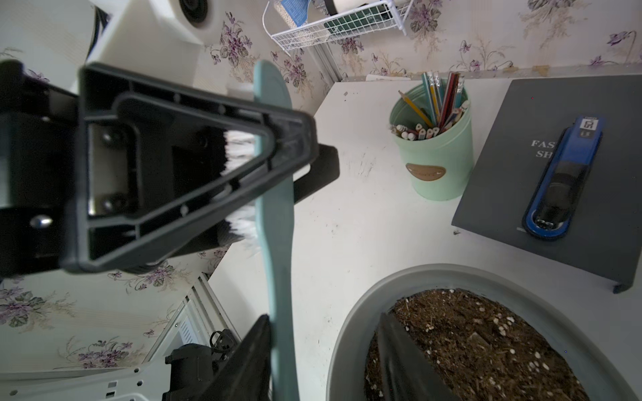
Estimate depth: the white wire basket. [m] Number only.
0.341
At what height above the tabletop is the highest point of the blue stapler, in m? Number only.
0.093
